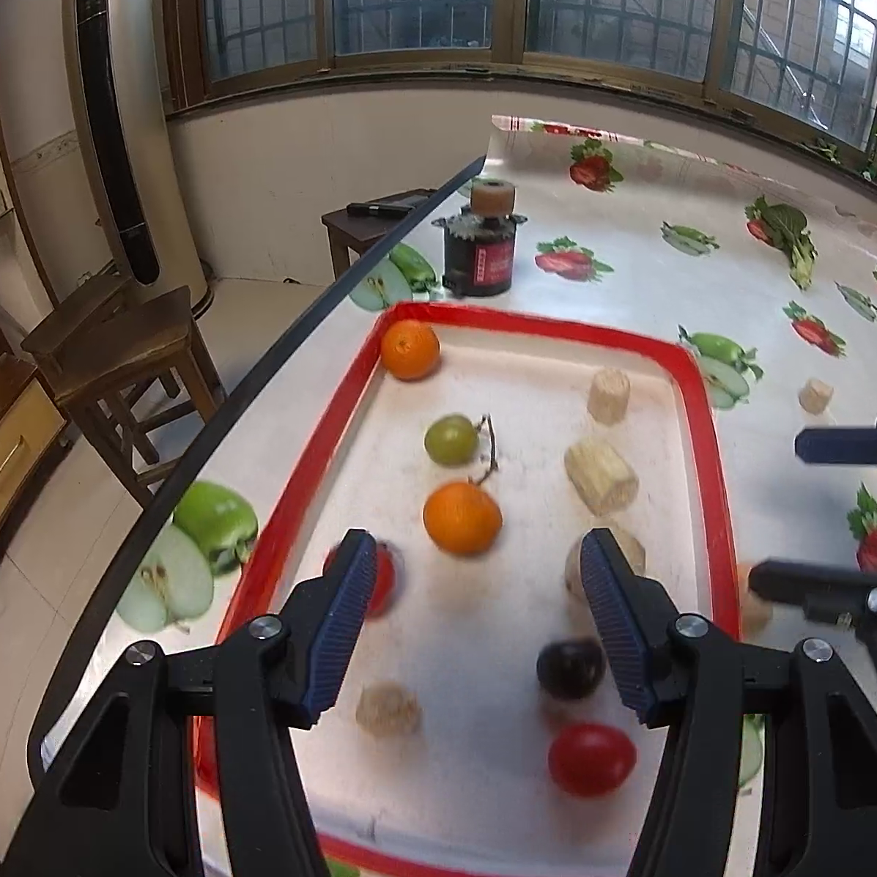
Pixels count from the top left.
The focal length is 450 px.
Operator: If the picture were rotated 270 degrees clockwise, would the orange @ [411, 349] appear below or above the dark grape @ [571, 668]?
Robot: below
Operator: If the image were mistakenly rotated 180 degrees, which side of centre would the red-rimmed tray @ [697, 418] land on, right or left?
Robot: left
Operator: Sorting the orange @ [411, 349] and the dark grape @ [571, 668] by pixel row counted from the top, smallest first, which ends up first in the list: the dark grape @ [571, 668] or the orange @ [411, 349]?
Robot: the orange
